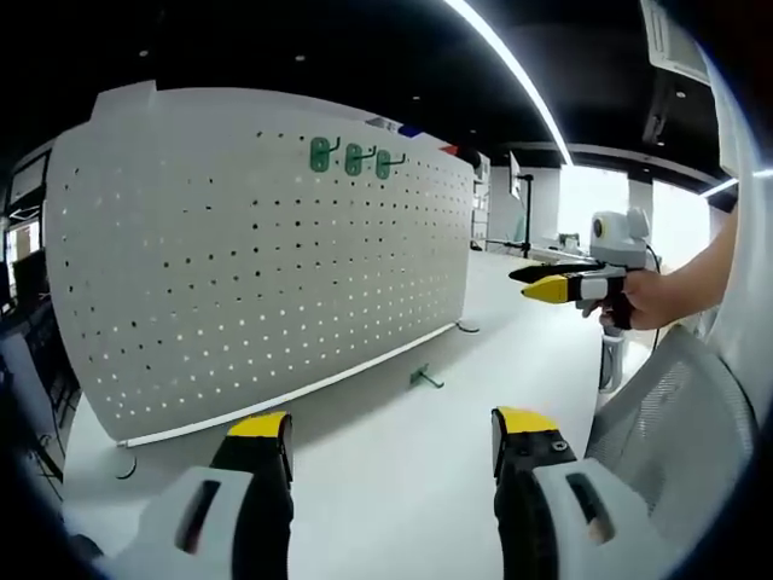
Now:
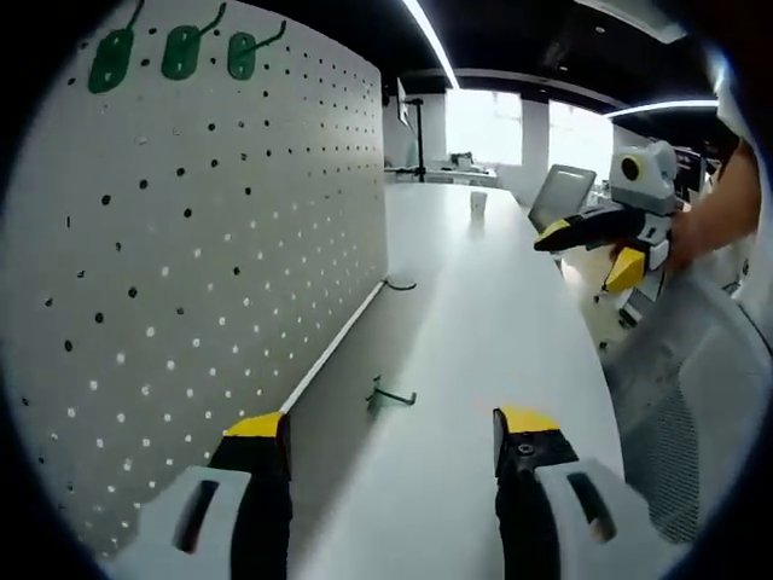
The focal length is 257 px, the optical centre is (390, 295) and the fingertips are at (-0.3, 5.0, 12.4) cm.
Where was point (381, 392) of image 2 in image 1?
[423, 375]
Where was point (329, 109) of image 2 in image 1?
[432, 198]
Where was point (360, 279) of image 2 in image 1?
[430, 317]
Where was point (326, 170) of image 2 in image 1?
[425, 237]
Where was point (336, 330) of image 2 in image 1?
[396, 344]
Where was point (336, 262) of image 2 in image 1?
[412, 298]
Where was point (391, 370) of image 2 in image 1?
[435, 367]
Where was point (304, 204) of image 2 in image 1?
[400, 255]
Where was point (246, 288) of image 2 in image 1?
[338, 294]
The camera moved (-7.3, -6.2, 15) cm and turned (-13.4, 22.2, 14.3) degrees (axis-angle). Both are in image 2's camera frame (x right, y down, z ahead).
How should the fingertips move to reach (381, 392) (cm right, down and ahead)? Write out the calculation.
Match in image 1: (423, 375)
Lens distortion: small
With the camera's turn undone = (423, 375) rotated by (13.4, -22.2, -14.3) degrees = (334, 315)
Shift in y = 315 − 392 = -77 px
Pixels from centre = 315 − 295 = 20 px
Depth = (focal length × move down − pixels from centre × move ahead) ÷ shift = (257 × (-6.2) − 20 × 15) ÷ (-77) = (-1593.4 − 300) ÷ (-77) = -1893.4 ÷ (-77) = 24.6 cm
Right of the camera ≈ -0.9 cm
Down from the camera ≈ 9.7 cm
Offset = (right, down, depth) − fingertips = (-0.9, 9.7, 24.6) − (-0.3, 5.0, 12.4) = (-0.6, 4.7, 12.2) cm
Between the fingers? no
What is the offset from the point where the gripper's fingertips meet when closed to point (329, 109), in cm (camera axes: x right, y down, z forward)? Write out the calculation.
Match in image 1: (432, 198)
Lens distortion: too large to triangulate
Estimated depth ≈ 20.8 cm
Right of the camera ≈ -6.3 cm
Down from the camera ≈ -19.2 cm
Offset = (right, down, depth) − fingertips = (-6.3, -19.2, 20.8) − (-0.3, 5.0, 12.4) = (-6.0, -24.2, 8.4) cm
Between the fingers? no
